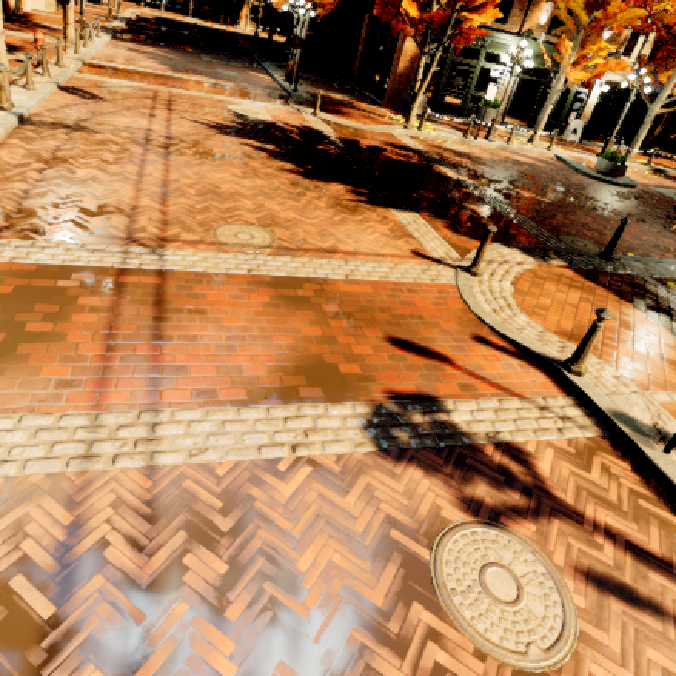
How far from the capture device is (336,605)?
342cm

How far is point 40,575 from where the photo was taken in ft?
10.3

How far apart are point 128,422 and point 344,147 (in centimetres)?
1173

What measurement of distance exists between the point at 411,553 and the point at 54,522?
2.51 m

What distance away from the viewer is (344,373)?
5362 millimetres

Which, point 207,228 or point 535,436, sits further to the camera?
point 207,228

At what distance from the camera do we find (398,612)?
11.4 ft

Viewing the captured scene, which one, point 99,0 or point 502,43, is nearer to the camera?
point 502,43

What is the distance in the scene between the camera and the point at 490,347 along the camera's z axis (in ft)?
21.1

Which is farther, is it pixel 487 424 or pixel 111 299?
pixel 111 299

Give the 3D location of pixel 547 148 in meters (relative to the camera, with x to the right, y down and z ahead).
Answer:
(8.68, -7.92, 19.94)

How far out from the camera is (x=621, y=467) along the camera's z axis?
5.13 metres

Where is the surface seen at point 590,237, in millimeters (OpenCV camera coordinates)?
(5833, -2362, 11379)

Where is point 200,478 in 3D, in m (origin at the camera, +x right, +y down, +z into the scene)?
(-1.07, 1.07, 3.95)

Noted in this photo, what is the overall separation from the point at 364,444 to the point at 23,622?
2691 mm

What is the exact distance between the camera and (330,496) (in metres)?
4.08

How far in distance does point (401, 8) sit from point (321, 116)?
432cm

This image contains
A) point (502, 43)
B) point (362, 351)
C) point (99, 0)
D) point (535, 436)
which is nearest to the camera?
point (535, 436)

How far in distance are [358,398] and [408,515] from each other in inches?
51.7

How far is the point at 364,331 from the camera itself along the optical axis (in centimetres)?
611

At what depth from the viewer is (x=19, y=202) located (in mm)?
6987

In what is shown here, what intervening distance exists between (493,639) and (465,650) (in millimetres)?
217

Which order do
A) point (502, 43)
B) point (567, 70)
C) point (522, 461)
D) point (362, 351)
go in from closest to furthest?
point (522, 461), point (362, 351), point (567, 70), point (502, 43)
